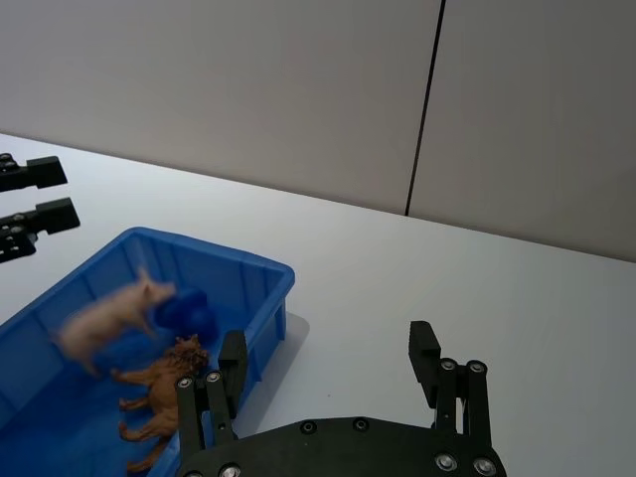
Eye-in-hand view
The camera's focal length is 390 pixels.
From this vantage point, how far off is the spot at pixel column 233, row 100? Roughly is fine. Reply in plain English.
Maybe 54 cm.

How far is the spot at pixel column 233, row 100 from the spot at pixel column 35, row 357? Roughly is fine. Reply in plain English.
Somewhere around 38 cm.

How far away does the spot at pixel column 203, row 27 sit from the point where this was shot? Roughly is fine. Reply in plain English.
Estimated at 49 cm.

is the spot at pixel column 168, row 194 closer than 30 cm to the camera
no

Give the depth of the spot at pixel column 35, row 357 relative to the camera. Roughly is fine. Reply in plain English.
Approximately 31 cm.

